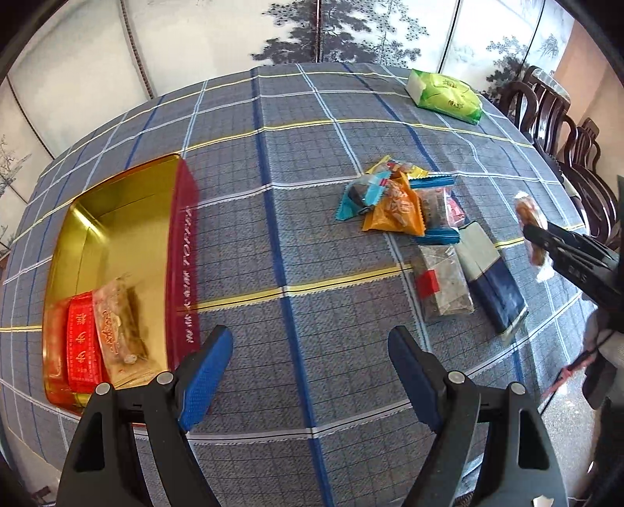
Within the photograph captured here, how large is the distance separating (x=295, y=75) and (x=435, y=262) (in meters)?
0.435

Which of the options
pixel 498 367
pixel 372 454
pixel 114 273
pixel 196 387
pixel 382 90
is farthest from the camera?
pixel 382 90

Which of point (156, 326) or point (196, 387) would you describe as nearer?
point (196, 387)

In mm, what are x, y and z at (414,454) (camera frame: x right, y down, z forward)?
(81, 149, 131)

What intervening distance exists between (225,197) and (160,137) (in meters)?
0.203

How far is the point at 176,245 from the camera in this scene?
0.516 ft

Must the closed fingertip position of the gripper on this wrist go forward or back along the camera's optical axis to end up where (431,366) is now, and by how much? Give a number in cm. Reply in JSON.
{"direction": "back", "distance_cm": 5.9}

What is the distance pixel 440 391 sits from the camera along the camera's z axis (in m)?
0.059

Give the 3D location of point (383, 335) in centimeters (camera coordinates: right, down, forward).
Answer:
(5.6, 5.4, 17.4)

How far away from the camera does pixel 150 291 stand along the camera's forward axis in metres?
0.185

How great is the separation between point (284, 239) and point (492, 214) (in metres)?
0.250

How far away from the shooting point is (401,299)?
185 mm

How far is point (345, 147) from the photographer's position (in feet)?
0.855

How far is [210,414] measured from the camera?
145mm

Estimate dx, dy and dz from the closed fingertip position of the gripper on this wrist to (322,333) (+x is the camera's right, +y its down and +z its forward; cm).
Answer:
(0.9, 1.6, 4.4)

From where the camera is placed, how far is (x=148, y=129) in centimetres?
29.7

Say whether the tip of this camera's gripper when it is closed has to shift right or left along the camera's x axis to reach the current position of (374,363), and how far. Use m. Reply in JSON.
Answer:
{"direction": "right", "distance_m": 0.048}

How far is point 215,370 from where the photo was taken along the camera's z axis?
8.2 centimetres

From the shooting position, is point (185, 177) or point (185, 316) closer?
point (185, 316)

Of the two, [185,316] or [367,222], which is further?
[367,222]

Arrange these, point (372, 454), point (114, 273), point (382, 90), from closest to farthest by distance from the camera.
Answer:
point (372, 454)
point (114, 273)
point (382, 90)

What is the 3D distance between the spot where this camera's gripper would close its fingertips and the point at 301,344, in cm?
4.5

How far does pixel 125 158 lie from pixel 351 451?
1.513ft

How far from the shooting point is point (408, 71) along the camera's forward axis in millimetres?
417

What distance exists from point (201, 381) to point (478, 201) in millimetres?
316

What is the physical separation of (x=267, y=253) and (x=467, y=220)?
0.214m

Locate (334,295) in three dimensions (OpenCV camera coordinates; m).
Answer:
(0.019, 0.024, 0.186)
